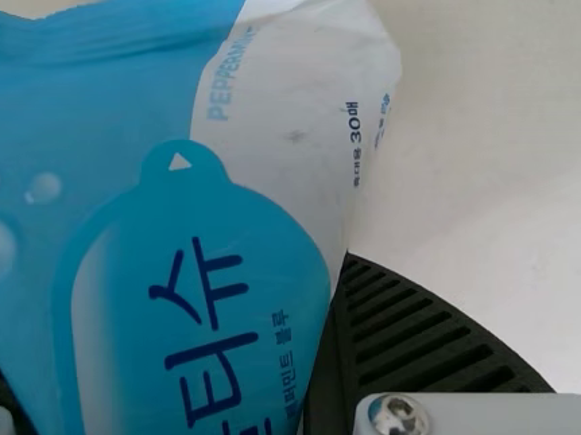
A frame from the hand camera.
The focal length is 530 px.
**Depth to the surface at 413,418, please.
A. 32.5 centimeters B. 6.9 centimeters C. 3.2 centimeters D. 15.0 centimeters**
B. 6.9 centimeters

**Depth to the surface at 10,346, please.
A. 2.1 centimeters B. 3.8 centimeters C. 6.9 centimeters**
C. 6.9 centimeters

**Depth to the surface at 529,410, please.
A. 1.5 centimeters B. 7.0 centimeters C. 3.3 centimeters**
B. 7.0 centimeters

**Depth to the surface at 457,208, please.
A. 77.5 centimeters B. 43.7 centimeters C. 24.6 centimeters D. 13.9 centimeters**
D. 13.9 centimeters

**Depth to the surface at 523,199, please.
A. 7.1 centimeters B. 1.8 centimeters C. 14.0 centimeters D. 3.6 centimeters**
C. 14.0 centimeters

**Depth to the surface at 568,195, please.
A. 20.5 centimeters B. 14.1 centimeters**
B. 14.1 centimeters

